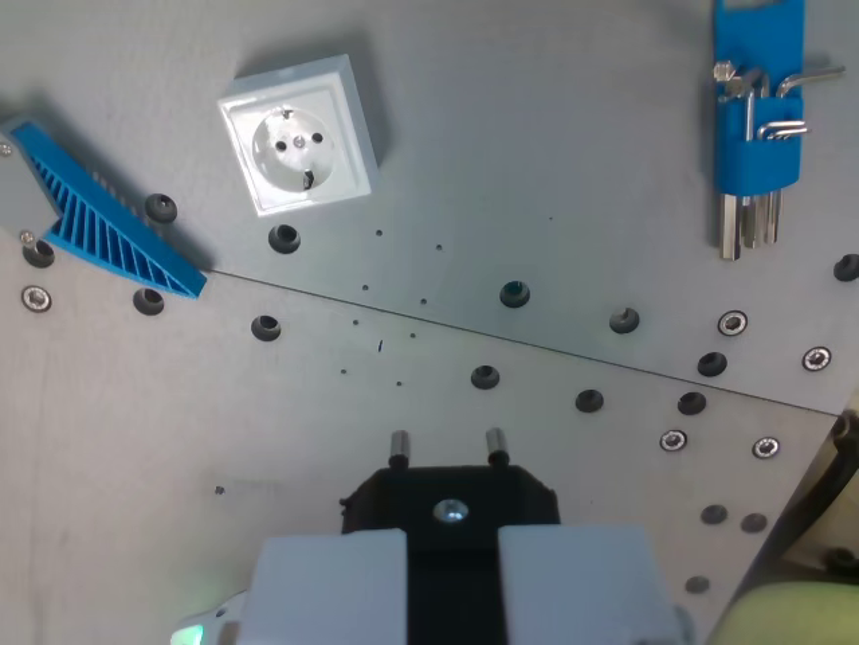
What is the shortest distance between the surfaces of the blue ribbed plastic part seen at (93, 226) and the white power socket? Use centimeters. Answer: 6.6
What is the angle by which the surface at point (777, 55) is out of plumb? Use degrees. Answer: 89
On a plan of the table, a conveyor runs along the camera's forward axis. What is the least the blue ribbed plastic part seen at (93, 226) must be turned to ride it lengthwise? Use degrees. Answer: 42
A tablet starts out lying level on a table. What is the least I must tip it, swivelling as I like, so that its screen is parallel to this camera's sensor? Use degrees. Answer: 27
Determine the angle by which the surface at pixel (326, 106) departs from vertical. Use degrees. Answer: 87
